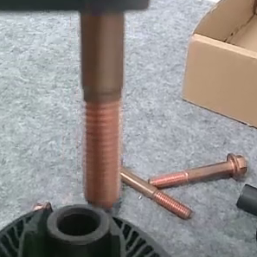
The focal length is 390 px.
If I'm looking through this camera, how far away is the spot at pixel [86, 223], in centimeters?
12.7 centimeters
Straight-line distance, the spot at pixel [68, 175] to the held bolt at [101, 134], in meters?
0.211 meters
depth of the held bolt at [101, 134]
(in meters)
0.106 meters
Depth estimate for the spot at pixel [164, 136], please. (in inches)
13.5 inches
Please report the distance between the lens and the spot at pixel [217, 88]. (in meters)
0.347 meters
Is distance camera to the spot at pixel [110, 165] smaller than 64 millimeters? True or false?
false
